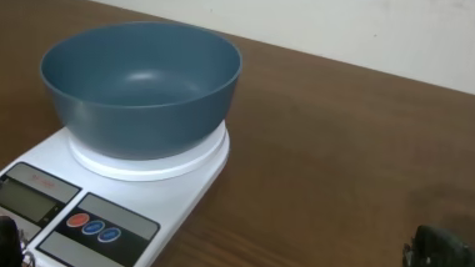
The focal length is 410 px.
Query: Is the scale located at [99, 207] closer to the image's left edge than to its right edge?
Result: Yes.
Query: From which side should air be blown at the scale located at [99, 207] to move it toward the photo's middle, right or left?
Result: Left.
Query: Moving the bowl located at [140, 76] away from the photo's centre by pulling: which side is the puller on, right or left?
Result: Left.
